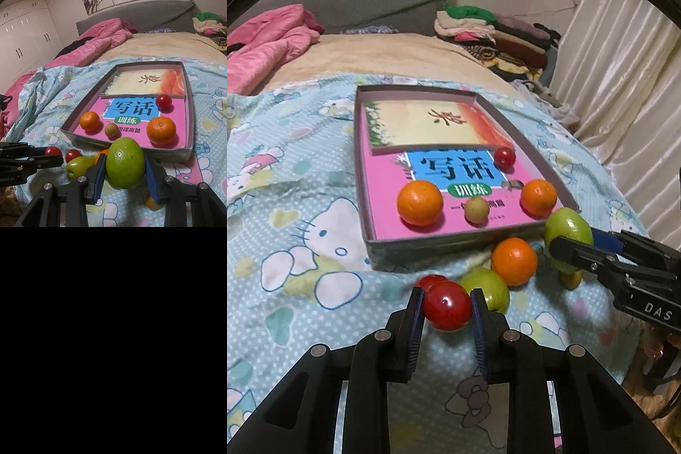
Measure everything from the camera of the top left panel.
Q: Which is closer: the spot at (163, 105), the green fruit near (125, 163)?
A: The green fruit near (125, 163)
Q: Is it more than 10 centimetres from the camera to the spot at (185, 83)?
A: Yes
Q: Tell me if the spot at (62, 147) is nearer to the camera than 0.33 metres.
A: Yes
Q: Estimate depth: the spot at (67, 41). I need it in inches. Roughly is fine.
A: 89 inches
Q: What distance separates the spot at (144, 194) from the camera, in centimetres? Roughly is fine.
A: 12 centimetres
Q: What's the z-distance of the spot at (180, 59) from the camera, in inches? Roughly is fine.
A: 14 inches
